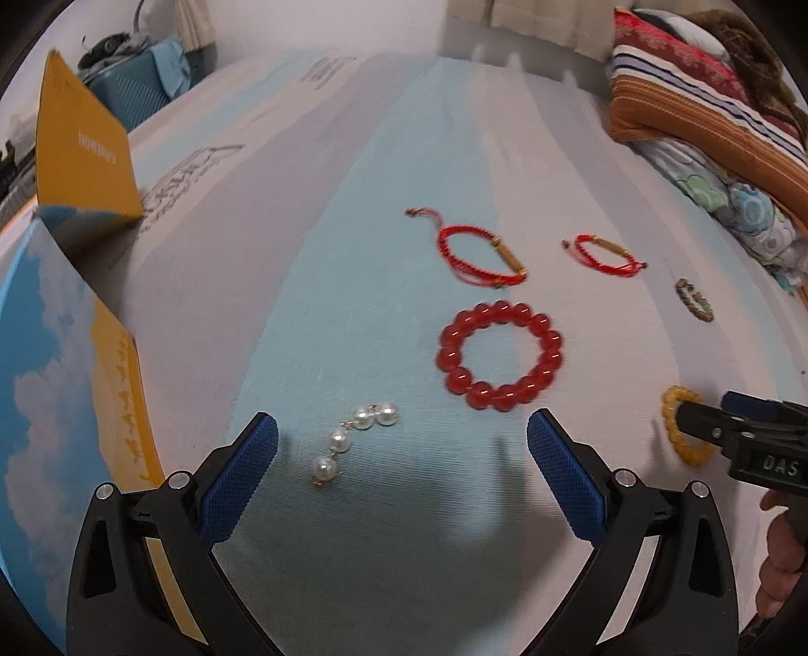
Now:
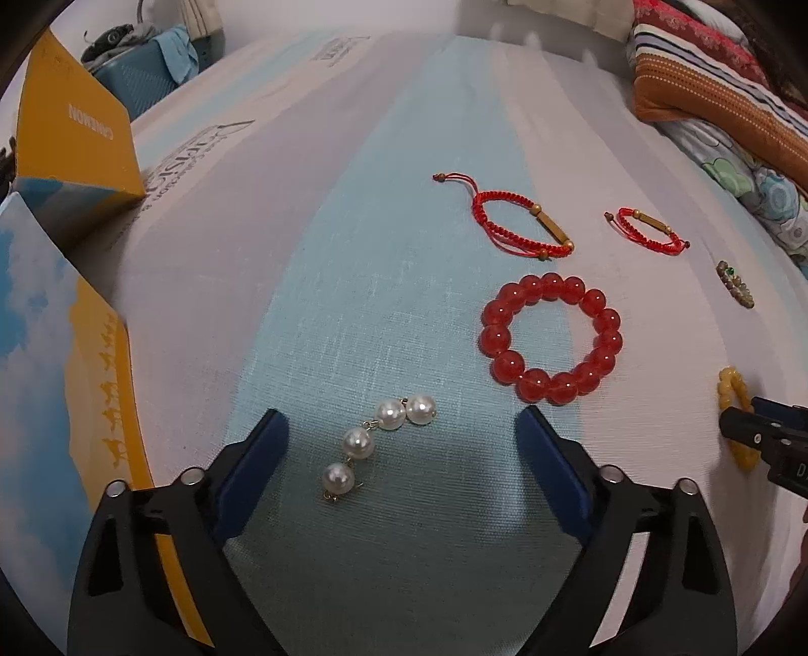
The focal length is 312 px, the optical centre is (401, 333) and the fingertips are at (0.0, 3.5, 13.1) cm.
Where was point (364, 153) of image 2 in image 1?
[346, 185]
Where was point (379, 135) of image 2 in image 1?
[360, 167]
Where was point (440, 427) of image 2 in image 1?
[403, 427]
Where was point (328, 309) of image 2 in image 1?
[313, 331]
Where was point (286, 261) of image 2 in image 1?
[276, 288]
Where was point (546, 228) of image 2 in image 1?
[503, 258]
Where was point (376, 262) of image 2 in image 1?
[353, 291]
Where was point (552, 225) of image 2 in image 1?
[509, 256]
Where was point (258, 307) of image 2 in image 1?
[253, 329]
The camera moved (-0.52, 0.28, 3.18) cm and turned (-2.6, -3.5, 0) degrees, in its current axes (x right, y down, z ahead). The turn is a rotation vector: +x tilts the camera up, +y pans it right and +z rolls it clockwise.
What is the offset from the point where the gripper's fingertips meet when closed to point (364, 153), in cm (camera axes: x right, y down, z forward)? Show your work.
Match in image 1: (346, 185)
Lens distortion: too large to triangulate
Estimated depth ≈ 23.0 cm
Right of the camera ≈ -3.1 cm
Down from the camera ≈ -15.2 cm
Offset = (right, down, depth) - fingertips = (-3.1, -15.2, 23.0) - (0.0, 3.5, 13.1) = (-3.1, -18.7, 9.9) cm
Would closing now pinch that exact spot? no
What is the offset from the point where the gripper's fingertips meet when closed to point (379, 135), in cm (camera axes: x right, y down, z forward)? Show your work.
Match in image 1: (360, 167)
Lens distortion: too large to triangulate
Estimated depth ≈ 25.0 cm
Right of the camera ≈ -2.1 cm
Down from the camera ≈ -18.6 cm
Offset = (right, down, depth) - fingertips = (-2.1, -18.6, 25.0) - (0.0, 3.5, 13.1) = (-2.1, -22.1, 11.9) cm
Would closing now pinch that exact spot? no
